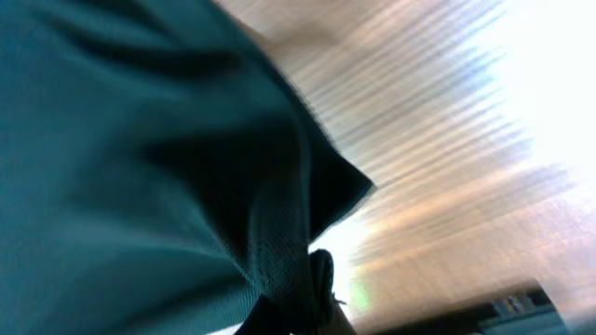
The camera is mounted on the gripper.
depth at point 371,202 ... 193 millimetres
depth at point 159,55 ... 143 millimetres
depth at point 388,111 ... 158 millimetres
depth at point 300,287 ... 74 millimetres
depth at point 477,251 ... 210 millimetres
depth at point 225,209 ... 170 millimetres
